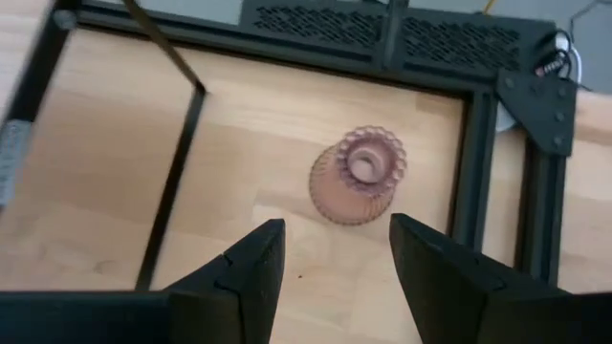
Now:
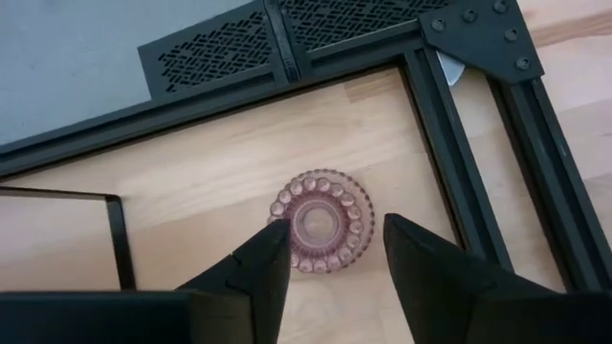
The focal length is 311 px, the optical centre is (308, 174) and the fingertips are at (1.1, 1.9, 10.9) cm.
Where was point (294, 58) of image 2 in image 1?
[392, 54]
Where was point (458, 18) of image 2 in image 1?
[527, 85]
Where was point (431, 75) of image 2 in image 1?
[487, 117]
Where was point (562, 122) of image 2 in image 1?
[566, 201]
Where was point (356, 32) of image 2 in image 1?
[446, 59]
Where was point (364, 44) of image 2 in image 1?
[450, 70]
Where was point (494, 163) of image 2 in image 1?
[501, 206]
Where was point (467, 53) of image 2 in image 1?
[521, 114]
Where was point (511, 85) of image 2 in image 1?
[542, 153]
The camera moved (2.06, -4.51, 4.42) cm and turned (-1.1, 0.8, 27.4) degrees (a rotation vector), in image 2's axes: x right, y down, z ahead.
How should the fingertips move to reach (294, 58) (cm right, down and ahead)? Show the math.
Same point in image 1: (392, 54)
Lens distortion: small
With the camera's turn undone = (392, 54) rotated by (1.1, -0.8, -27.4) degrees = (322, 23)
Parallax in y = 23 − 58 = -35 px
Pixels from centre = 23 − 174 = -151 px
Depth = (focal length × move down − pixels from centre × move ahead) / parallax = (311 × (-4.51) − (-151) × 4.42) / (-35) = (-1402.61 − (-667.42)) / (-35) = -735.19 / (-35) = 21.0 cm
Right of the camera = (x − centre x) × depth / focal length = (294 − 308) × 21.0 / 311 = -0.9 cm
Down from the camera = (y − centre y) × depth / focal length = (58 − 174) × 21.0 / 311 = -7.8 cm
Offset = (right, down, depth) − fingertips = (-0.9, -7.8, 21.0) − (1.1, 1.9, 10.9) = (-2.0, -9.7, 10.1) cm
Between the fingers? no
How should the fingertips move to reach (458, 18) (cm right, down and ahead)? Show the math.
Same point in image 1: (527, 85)
Lens distortion: small
With the camera's turn undone = (527, 85) rotated by (1.1, -0.8, -27.4) degrees = (456, -11)
Parallax in y = -11 − 18 = -29 px
Pixels from centre = -11 − 174 = -185 px
Depth = (focal length × move down − pixels from centre × move ahead) / parallax = (311 × (-4.51) − (-185) × 4.42) / (-29) = (-1402.61 − (-817.7)) / (-29) = -584.91 / (-29) = 20.2 cm
Right of the camera ≈ 9.8 cm
Down from the camera ≈ -10.3 cm
Offset = (right, down, depth) − fingertips = (9.8, -10.3, 20.2) − (1.1, 1.9, 10.9) = (8.7, -12.2, 9.3) cm
Between the fingers? no
